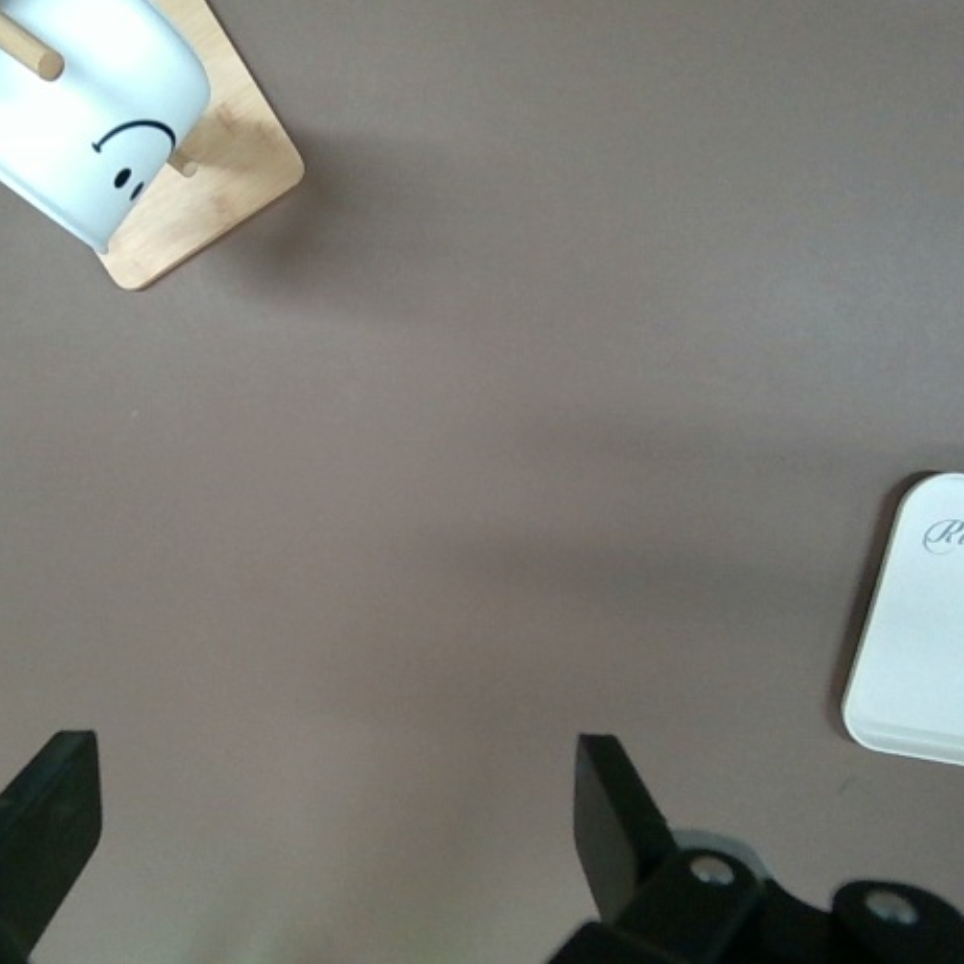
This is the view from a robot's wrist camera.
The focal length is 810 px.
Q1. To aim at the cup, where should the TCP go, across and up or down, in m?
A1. 0.105 m to the left / 0.172 m up.

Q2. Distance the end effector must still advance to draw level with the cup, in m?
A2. 0.148 m.

